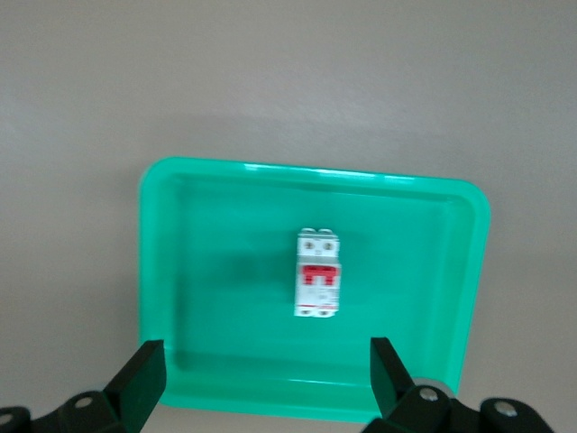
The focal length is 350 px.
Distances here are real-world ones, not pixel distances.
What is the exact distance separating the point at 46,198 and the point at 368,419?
1.357 feet

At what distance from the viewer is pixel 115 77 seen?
0.340 metres

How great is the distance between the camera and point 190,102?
1.129 feet

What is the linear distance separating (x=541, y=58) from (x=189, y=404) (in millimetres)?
499

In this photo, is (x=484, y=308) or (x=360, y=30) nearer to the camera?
(x=360, y=30)

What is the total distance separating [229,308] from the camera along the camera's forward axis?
38.2 cm

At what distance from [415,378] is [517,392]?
0.121m

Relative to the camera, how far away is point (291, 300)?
14.96 inches

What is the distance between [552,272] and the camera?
0.371 meters

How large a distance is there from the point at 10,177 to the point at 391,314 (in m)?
0.429

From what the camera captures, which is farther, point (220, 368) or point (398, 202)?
point (220, 368)

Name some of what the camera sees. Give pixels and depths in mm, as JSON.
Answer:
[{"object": "green tray", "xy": [161, 271], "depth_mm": 358}, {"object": "breaker", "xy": [317, 274], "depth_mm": 302}]

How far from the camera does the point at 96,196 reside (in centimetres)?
36.2

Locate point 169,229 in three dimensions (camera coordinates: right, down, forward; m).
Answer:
(-0.125, 0.012, 0.361)

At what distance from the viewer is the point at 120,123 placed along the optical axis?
13.71 inches

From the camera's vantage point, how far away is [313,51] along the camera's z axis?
0.334 metres

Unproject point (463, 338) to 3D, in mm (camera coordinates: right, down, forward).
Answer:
(179, 125, 358)

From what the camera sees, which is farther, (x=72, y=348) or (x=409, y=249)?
(x=72, y=348)
